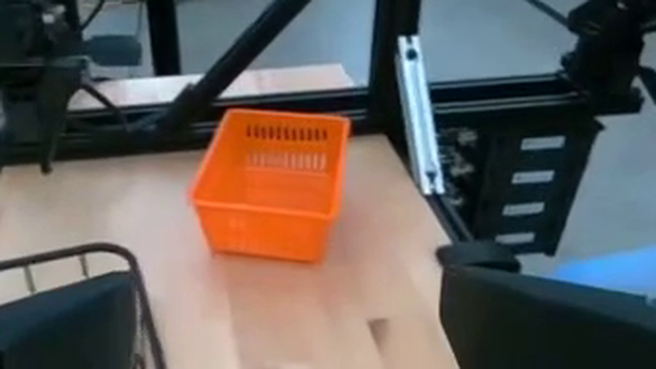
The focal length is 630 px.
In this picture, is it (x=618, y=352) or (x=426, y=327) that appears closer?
(x=618, y=352)

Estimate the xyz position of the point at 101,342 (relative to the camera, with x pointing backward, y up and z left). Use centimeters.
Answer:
(-8.4, -2.2, 3.1)

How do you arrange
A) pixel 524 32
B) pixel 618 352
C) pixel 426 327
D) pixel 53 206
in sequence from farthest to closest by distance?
pixel 524 32, pixel 53 206, pixel 426 327, pixel 618 352

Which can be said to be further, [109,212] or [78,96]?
[78,96]

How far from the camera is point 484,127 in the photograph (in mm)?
686

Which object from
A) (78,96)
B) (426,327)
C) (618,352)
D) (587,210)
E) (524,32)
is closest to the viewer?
(618,352)

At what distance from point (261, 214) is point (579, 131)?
0.404 m

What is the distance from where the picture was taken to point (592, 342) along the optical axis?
0.079m

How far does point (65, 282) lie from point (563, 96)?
0.543 m

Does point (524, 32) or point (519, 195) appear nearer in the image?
point (519, 195)

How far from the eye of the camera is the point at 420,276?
491 millimetres

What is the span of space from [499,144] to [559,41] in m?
2.513

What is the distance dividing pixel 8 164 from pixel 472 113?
47.2 cm

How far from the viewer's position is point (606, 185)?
80.21 inches

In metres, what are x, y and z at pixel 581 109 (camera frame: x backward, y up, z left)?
(-0.698, 0.077, -0.257)

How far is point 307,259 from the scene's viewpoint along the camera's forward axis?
1.611ft

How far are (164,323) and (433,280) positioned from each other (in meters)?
0.203

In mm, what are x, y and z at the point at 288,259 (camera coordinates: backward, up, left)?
(-496, -59, 33)

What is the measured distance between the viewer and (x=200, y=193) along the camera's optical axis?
1.585ft

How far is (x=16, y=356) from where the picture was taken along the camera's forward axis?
0.060m

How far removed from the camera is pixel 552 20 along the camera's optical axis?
3.206m

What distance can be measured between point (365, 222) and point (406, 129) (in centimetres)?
14.4

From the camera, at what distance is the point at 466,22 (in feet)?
10.278
